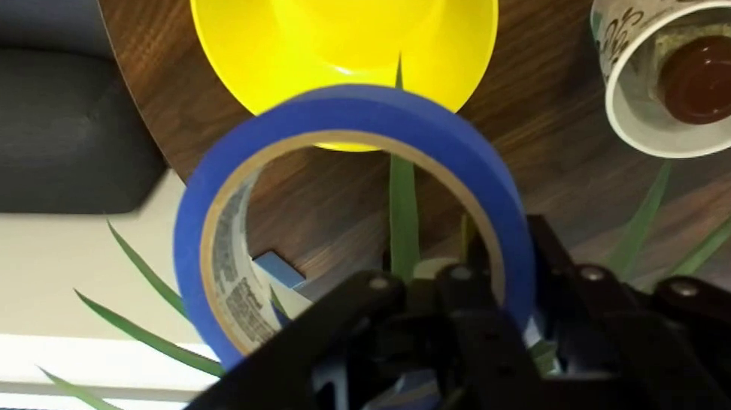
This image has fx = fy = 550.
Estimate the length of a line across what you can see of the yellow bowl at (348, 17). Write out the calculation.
Actual size ≈ 17.4 cm
Endpoints: (193, 17), (497, 17)
Size in the image = 497 - 193 = 304 px
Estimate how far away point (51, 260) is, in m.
1.096
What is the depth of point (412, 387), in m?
0.153
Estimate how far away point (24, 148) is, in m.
1.036
